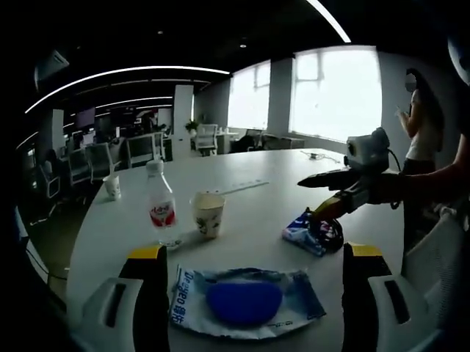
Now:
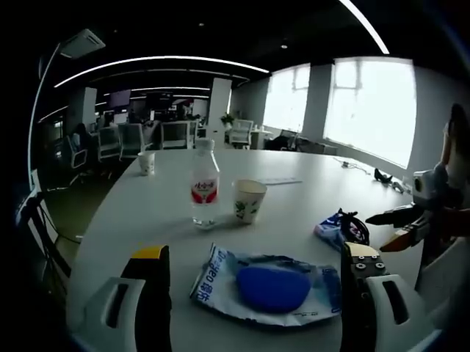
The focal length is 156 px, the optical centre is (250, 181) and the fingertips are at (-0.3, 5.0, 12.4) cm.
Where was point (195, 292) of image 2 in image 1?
[170, 315]
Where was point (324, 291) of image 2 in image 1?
[298, 298]
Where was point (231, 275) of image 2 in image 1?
[201, 294]
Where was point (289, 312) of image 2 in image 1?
[263, 324]
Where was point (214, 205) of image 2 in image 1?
[175, 226]
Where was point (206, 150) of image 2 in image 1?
[156, 173]
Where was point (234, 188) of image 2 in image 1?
[192, 205]
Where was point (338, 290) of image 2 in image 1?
[312, 296]
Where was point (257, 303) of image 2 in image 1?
[229, 319]
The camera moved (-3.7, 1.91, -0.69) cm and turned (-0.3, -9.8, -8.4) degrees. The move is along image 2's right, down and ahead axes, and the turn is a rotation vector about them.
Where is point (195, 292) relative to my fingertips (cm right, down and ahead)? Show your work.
Same point in image 1: (170, 315)
Lens distortion: too large to triangulate
Estimated depth ≈ 15.2 cm
Right of the camera ≈ -6.9 cm
Down from the camera ≈ 14.2 cm
From the fingertips = (right, down, depth) - fingertips = (-6.9, 14.2, 15.2) - (-0.3, 5.0, 12.4) = (-6.6, 9.2, 2.8) cm
Is that point where the fingertips would close? no
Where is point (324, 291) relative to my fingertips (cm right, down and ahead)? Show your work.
Same point in image 1: (298, 298)
Lens distortion: too large to triangulate
Estimated depth ≈ 17.0 cm
Right of the camera ≈ 11.2 cm
Down from the camera ≈ 16.5 cm
From the fingertips = (right, down, depth) - fingertips = (11.2, 16.5, 17.0) - (-0.3, 5.0, 12.4) = (11.5, 11.5, 4.6) cm
Is that point where the fingertips would close? no
